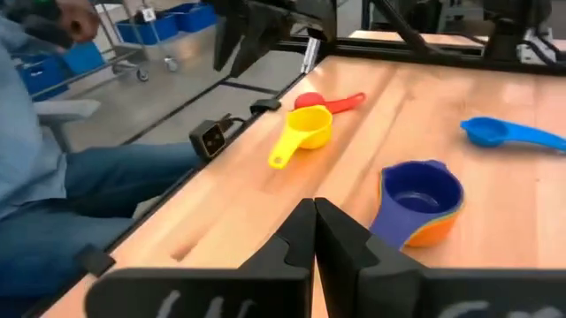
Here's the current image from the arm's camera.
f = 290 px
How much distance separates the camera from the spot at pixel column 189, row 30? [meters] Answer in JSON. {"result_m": 2.978}
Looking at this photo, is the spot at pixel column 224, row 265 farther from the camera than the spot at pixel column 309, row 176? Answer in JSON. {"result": false}
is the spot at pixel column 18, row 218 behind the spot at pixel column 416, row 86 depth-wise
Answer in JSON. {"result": true}
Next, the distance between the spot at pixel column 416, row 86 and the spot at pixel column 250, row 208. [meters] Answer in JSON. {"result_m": 0.402}
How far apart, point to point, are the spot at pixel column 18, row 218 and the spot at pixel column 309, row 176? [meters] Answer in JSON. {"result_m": 0.683}
